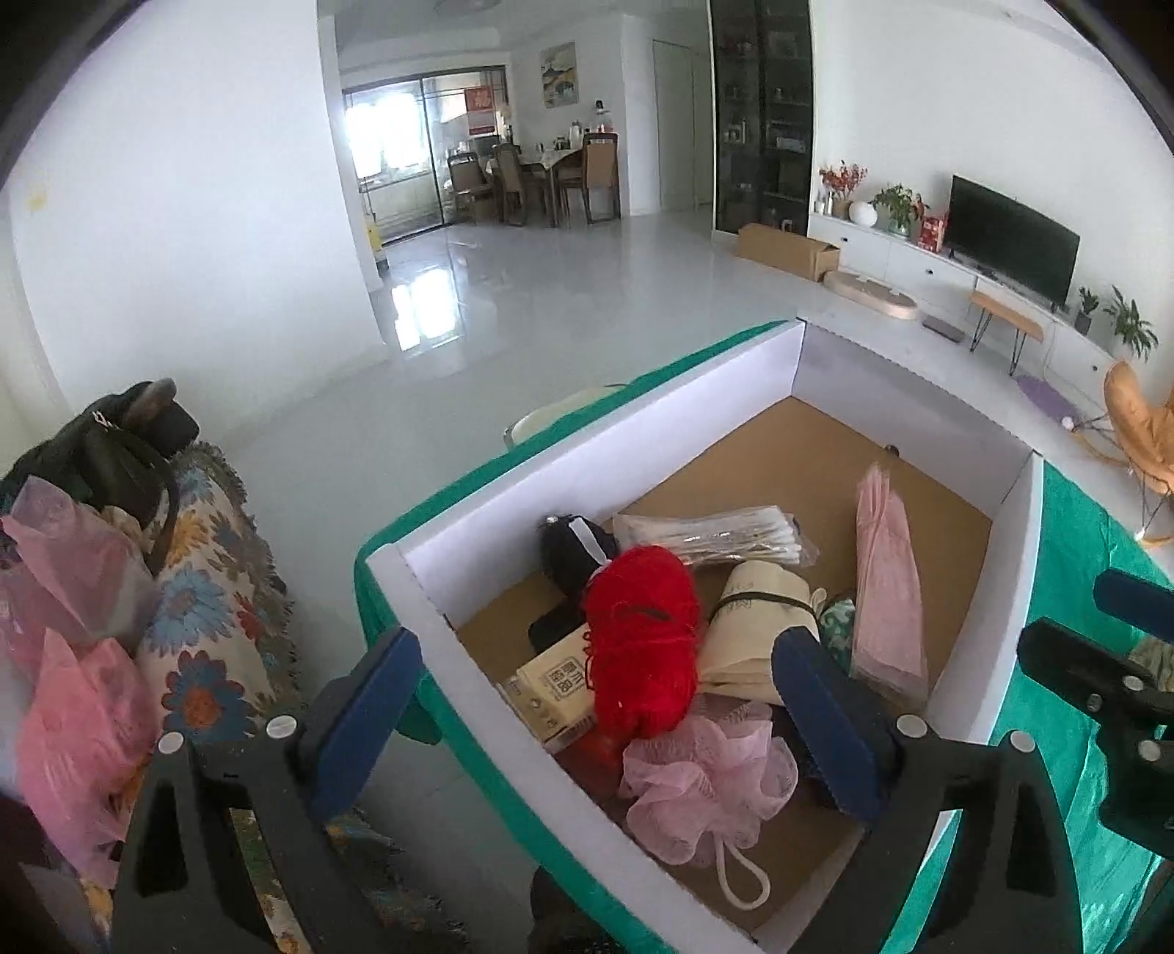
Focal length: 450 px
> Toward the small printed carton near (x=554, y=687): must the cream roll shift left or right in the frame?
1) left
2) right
1
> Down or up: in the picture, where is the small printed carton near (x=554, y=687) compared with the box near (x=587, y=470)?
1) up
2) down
2
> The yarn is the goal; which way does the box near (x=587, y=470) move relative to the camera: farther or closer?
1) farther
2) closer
2
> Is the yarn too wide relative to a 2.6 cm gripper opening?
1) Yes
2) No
1
